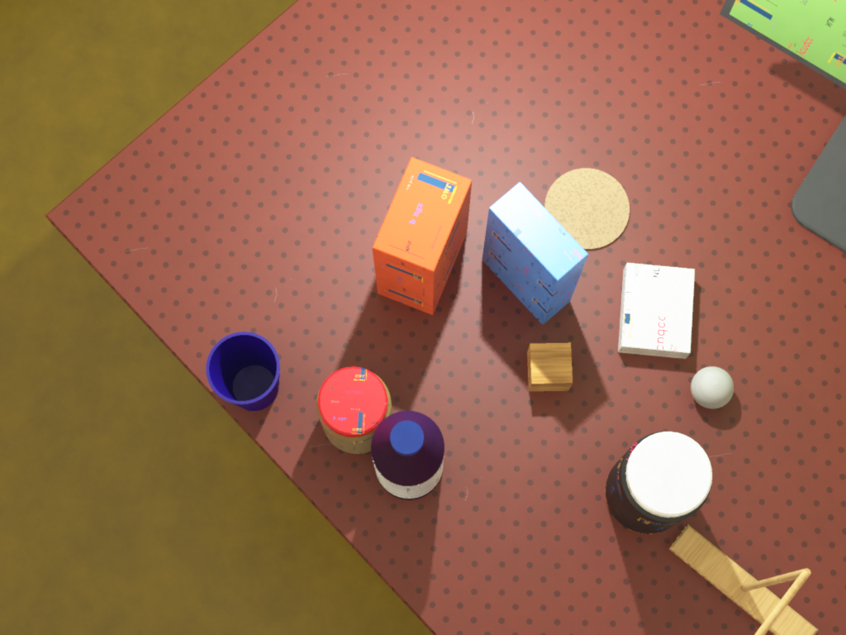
- please estimate depth for the bottle near column 408, row 455
In m, please. No need to be exact.
- 1.2 m
- Give an estimate of the distance between the box near column 656, row 311 and the point at column 338, row 422. In m, please. No need to be exact.
- 0.4 m
- Checking: how far is the cup near column 244, row 370 from my camera right now? In m, please. No need to be exact.
- 1.4 m
- depth of the box near column 656, row 311
In m, please. No need to be exact.
- 1.4 m
- Say the depth of the point at column 405, row 438. In m, please. No need to be exact.
- 1.2 m
- Could you estimate how far the point at column 754, row 525 is from the camera? In m, please. No need to be exact.
- 1.4 m
- Please give distance of the cup near column 244, row 370 from the bottle near column 408, row 455. In m, please. No need to be exact.
- 0.3 m
- hey which is further back, the point at column 605, row 212 or the point at column 629, row 479
- the point at column 605, row 212
